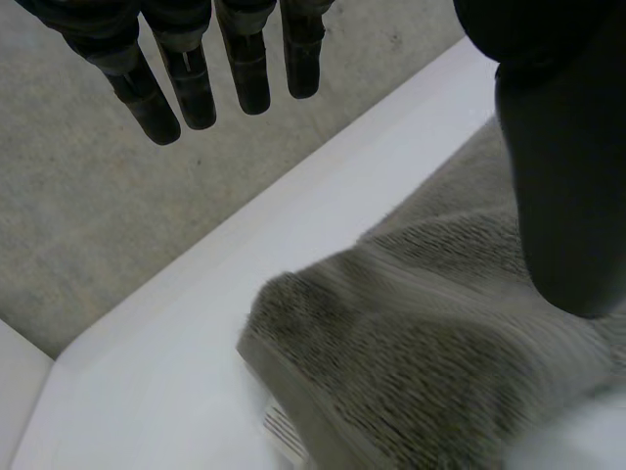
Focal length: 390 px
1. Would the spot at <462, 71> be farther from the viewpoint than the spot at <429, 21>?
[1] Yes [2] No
2
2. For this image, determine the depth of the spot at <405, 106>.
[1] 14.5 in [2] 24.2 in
2
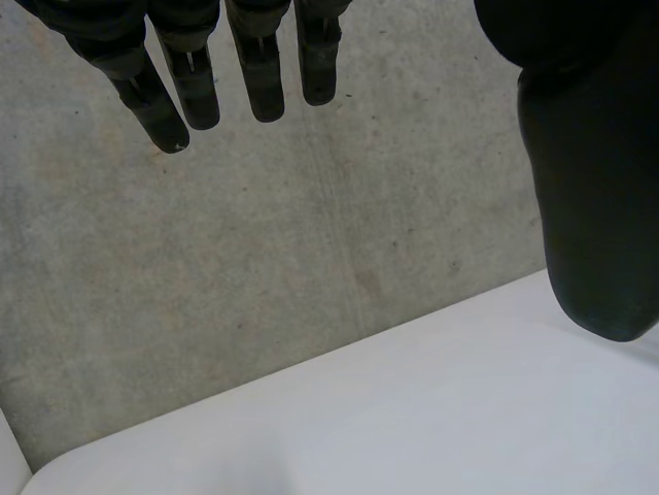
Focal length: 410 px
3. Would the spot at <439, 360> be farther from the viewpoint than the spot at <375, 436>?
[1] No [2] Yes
2
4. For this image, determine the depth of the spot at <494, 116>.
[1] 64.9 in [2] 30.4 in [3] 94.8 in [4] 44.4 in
2
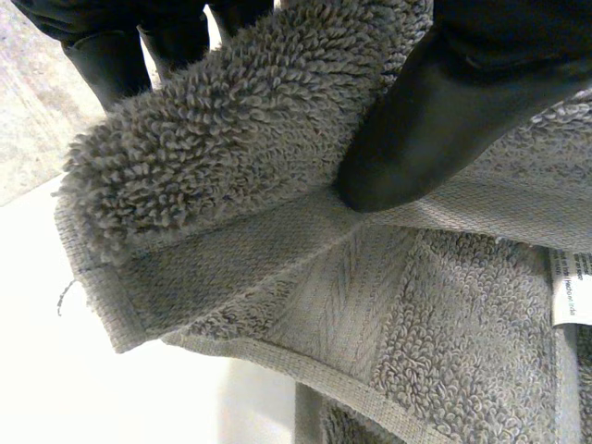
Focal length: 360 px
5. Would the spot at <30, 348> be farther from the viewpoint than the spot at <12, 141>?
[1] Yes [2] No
2
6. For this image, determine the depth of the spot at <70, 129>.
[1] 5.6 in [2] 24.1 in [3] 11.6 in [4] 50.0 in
2
